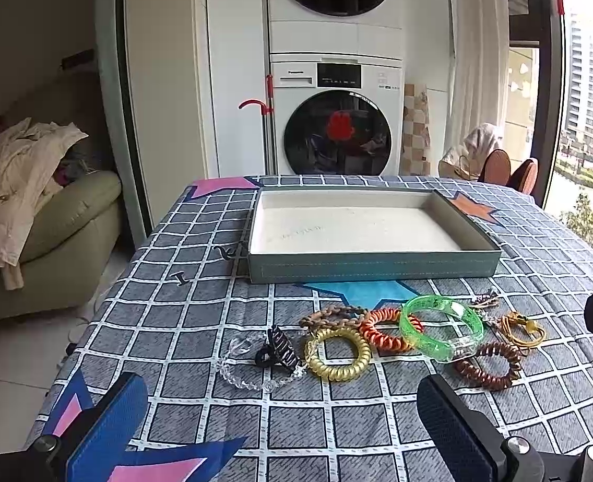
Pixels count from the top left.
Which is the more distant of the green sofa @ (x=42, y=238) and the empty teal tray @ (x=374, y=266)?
green sofa
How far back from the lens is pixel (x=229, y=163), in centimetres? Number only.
146.8
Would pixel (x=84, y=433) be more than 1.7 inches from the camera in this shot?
yep
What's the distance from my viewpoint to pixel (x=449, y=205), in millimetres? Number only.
458
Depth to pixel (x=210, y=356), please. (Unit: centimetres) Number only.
24.0
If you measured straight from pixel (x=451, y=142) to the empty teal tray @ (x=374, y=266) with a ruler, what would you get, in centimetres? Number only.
128.1
